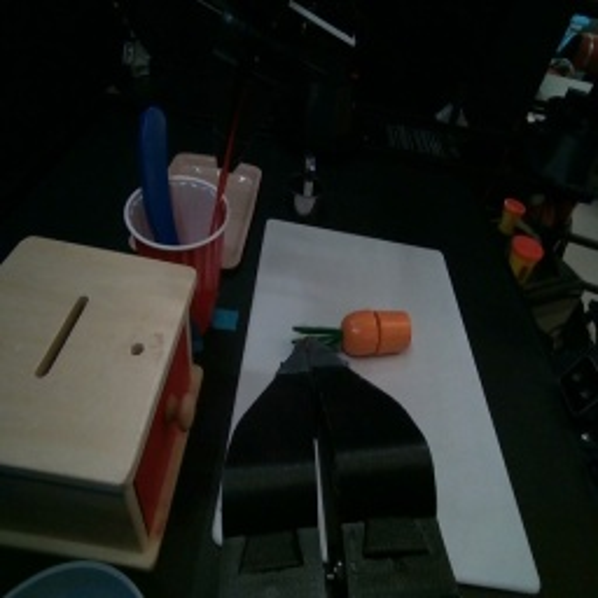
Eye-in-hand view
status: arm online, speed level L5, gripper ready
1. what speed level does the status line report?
Speed level L5
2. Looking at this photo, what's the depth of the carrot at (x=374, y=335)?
15.4 in
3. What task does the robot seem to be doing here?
It seems to be picking up or placing a toy carrot on a white board.
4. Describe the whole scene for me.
A black gripper reaches over a white board on a dark table, with its tips at the green top of an orange toy carrot piece. On the left are a wooden box with a slot in its lid and a red cup holding a blue-handled item. The background is dim, with a couple of small orange-capped containers off to the right.
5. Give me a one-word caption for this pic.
Carrot
